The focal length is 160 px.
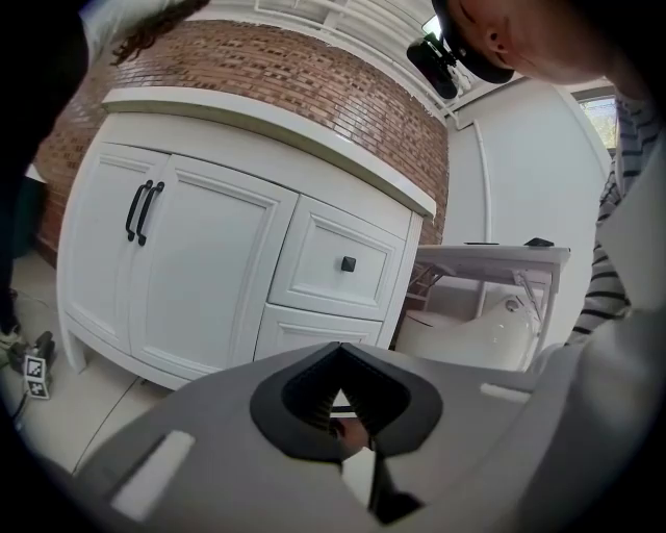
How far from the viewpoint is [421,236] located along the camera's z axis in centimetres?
109.3

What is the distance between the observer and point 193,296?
0.776 ft

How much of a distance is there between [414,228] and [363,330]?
31.6cm

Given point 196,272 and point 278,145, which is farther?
point 278,145

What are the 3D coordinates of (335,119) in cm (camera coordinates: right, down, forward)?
(0.8, -92.9, 78.6)

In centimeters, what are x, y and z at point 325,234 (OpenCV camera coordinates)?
(-1.9, -6.4, 32.6)

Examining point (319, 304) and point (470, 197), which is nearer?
point (319, 304)

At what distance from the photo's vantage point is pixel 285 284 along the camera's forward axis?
0.303 m

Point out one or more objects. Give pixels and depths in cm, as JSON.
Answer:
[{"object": "cabinet", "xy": [209, 272], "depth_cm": 24.9}]

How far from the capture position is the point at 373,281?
38.0cm

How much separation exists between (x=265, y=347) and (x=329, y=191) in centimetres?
35.9

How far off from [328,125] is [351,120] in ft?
0.628

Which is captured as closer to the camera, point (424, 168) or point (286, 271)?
point (286, 271)

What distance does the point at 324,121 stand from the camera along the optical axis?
2.501 feet

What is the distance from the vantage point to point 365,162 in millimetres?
303

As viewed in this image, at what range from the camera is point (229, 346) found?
10.40 inches

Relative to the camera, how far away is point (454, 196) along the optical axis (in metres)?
1.145

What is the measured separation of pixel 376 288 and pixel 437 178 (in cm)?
138.4
